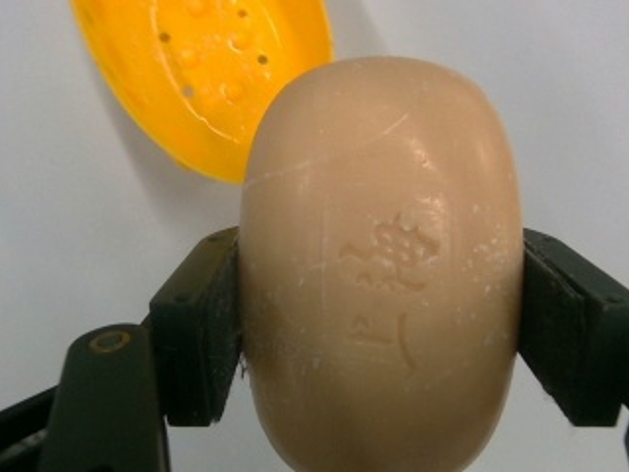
What is the true 3D distance from pixel 130,274 to the soap at pixel 380,266? Use centimeters. Digits only. 14.6
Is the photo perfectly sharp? No, it looks slightly soft and grainy.
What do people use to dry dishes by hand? A dish towel
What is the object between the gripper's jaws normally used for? Washing hands or skin
Tell me the distance from the viewpoint to the soap at pixel 380,266. Use centimeters. Digits only. 6.7
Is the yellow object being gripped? No, the yellow object is lying on the white surface.
